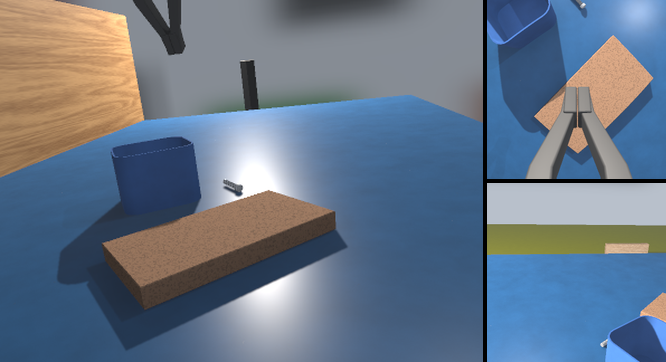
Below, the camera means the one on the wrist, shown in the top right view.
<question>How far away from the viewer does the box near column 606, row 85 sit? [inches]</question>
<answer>12.4 inches.</answer>
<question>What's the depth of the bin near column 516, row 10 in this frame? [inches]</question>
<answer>12.1 inches.</answer>
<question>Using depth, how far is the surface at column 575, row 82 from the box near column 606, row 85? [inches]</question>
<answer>2.5 inches.</answer>
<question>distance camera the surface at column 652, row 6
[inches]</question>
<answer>12.1 inches.</answer>
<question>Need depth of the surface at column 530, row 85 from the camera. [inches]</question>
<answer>13.3 inches.</answer>
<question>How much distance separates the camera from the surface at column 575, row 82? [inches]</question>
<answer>12.4 inches.</answer>
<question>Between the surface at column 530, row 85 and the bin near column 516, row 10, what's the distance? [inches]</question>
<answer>6.7 inches.</answer>
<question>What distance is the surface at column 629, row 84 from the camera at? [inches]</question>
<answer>12.4 inches.</answer>
